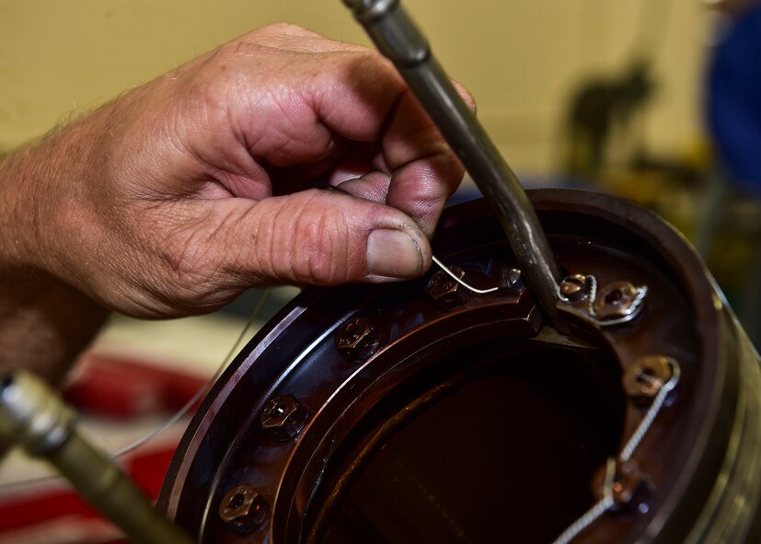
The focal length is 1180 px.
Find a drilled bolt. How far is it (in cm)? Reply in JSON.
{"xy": [626, 488], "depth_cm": 31.1}
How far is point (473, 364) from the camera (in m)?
0.41
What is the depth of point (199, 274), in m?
0.40
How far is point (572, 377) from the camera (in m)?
0.40
